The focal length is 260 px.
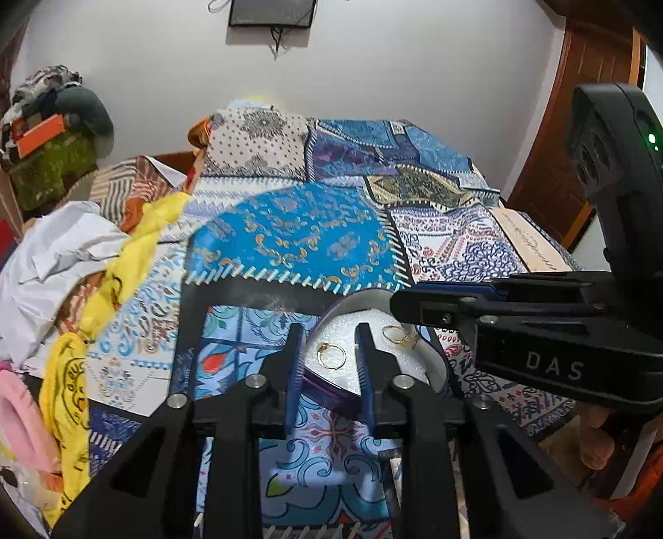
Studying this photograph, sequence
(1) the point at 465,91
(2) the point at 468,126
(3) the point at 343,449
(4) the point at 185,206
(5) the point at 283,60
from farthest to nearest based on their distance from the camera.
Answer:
(2) the point at 468,126
(1) the point at 465,91
(5) the point at 283,60
(4) the point at 185,206
(3) the point at 343,449

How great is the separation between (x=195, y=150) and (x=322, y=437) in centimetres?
83.3

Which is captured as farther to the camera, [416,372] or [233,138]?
[233,138]

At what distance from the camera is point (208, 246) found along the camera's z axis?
0.754 ft

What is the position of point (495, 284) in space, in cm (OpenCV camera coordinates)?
(9.7, 0.9, 13.4)

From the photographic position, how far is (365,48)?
1029mm

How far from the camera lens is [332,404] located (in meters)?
0.15

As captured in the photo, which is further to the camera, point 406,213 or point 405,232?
point 406,213

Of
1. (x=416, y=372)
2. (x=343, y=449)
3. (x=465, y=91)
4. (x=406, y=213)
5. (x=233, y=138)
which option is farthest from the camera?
(x=465, y=91)

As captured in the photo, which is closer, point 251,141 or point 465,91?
point 251,141

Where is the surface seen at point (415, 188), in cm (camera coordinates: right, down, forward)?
(15.7, -15.1, 45.8)

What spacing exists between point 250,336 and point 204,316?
0.04m

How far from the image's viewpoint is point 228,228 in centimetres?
24.5

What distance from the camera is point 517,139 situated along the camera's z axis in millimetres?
1578

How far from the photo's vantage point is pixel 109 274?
283 millimetres

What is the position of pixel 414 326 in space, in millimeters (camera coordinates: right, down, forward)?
(61, 42, 185)

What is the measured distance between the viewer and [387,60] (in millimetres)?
1091

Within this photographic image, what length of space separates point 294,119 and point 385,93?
3.361 ft

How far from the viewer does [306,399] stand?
0.537ft

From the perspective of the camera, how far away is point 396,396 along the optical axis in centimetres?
7.3

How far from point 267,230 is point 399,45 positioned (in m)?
1.49

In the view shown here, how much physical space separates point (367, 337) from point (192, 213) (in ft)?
1.35

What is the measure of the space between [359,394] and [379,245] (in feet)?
0.59
